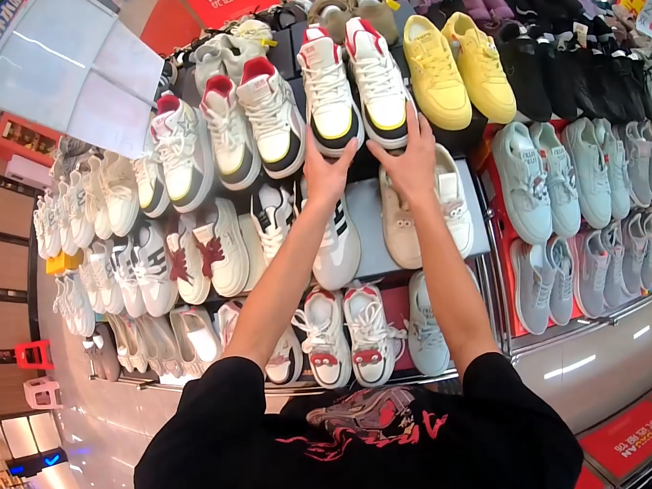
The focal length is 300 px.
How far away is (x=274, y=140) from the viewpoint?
1.640 feet

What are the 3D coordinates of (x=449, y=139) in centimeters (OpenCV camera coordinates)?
(29.4, -25.0, 62.3)

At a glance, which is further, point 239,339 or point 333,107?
point 333,107

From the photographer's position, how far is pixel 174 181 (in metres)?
0.529

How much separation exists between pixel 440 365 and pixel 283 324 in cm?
38.9

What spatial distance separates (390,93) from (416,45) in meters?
0.121

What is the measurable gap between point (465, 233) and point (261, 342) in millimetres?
402

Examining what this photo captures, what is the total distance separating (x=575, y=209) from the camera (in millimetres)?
458

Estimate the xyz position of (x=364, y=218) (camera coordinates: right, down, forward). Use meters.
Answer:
(0.080, -0.055, 0.610)

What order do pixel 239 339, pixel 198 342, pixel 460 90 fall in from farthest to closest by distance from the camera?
pixel 198 342
pixel 460 90
pixel 239 339

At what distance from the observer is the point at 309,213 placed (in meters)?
0.432

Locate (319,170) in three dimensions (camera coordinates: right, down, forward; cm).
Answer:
(-1.0, -11.6, 45.3)

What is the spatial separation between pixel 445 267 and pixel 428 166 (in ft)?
0.525

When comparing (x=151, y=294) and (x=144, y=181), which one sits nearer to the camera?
(x=144, y=181)

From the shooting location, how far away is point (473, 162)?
0.663 meters

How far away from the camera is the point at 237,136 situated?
0.500 meters

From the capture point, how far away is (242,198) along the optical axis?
70.1cm

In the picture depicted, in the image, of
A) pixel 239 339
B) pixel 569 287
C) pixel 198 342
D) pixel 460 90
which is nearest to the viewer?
pixel 239 339

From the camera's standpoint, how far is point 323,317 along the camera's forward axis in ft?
2.058

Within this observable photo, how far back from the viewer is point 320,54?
16.09 inches

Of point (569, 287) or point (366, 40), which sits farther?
point (569, 287)

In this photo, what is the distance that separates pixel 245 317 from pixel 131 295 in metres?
0.458

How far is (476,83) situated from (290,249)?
44.4 cm
